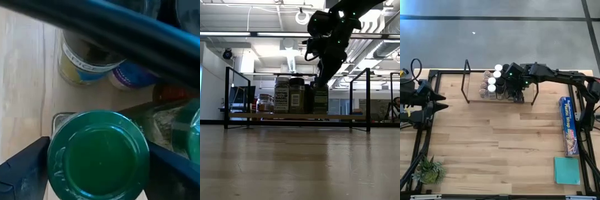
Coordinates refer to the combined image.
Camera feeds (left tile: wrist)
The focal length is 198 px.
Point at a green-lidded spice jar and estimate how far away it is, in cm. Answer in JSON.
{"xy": [98, 160], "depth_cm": 8.1}
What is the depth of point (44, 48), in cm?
23.3
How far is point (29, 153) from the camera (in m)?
0.08
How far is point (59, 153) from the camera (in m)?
0.08
